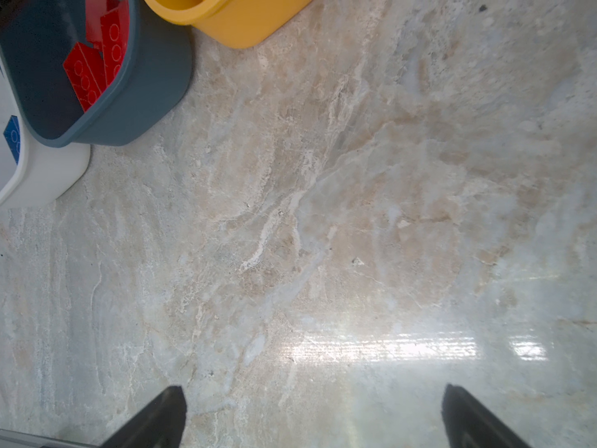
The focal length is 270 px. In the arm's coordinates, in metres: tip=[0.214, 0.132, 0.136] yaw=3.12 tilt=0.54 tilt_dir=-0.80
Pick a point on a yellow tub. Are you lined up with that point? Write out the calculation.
Yellow tub: at (238, 23)
Going straight down, the gripper lands at: (377, 300)
Offset right in the picture ≈ -0.088 m
Offset up in the picture ≈ 0.181 m
Picture right, in the arm's axes = (cos(yaw), sin(yaw)) = (cos(3.12), sin(3.12)) = (-1.000, 0.022)
Picture up, in the arm's axes = (-sin(yaw), cos(yaw)) = (-0.022, -1.000)
Move = offset right × picture right + offset up × picture up = -0.088 × (-1.000, 0.022) + 0.181 × (-0.022, -1.000) = (0.084, -0.183) m
New position = tip + move = (0.214, 0.132) + (0.084, -0.183) = (0.298, -0.051) m
Length of the move = √(0.084² + (-0.183)²) = 0.201 m
Lined up (within 0.02 m)? 0.201 ≥ 0.02, so no
